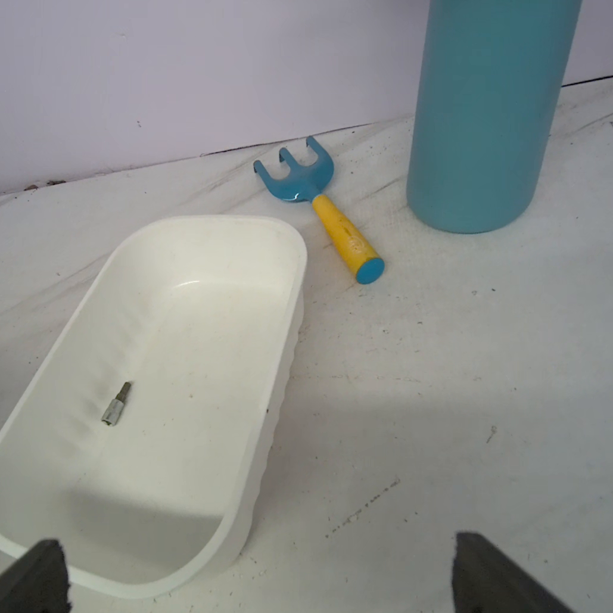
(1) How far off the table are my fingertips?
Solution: Approx. 15.3 centimeters.
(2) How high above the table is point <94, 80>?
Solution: Approx. 10.7 centimeters.
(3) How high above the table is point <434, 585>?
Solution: Approx. 0.0 centimeters.
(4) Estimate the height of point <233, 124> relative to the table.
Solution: Approx. 3.1 centimeters.
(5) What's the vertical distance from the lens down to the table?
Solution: Approx. 25.6 centimeters.
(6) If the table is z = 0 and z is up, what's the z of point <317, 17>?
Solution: Approx. 11.2 centimeters.
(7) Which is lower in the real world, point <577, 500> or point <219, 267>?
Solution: Point <577, 500>.
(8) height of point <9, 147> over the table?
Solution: Approx. 5.7 centimeters.
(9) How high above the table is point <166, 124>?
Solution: Approx. 4.6 centimeters.
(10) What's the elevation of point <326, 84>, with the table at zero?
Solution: Approx. 5.2 centimeters.
